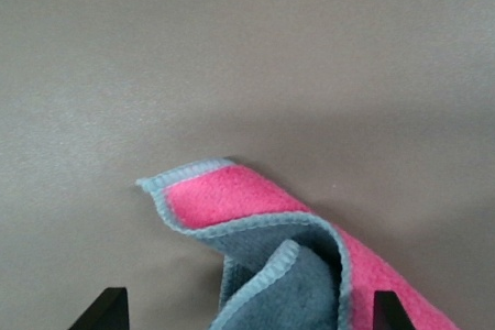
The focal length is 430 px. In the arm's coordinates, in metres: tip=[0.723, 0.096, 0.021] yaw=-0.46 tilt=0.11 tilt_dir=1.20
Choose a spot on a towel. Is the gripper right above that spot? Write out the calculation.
Towel: at (296, 292)
Going straight down, the gripper lands at: (255, 299)
Gap right in the picture ≈ 0.016 m
Gap up in the picture ≈ 0.006 m
Picture right, in the arm's axes = (cos(yaw), sin(yaw)) = (cos(-0.46), sin(-0.46)) = (0.896, -0.444)
Picture up, in the arm's axes = (-sin(yaw), cos(yaw)) = (0.444, 0.896)
Move = gap right * picture right + gap up * picture up = 0.016 * (0.896, -0.444) + 0.006 * (0.444, 0.896) = (0.017, -0.002) m
Goal = tip + move = (0.723, 0.096) + (0.017, -0.002) = (0.740, 0.094) m
Distance to move = sqrt(0.017^2 + (-0.002)^2) = 0.017 m
Lined up (within 0.02 m)? 0.017 < 0.02, so yes
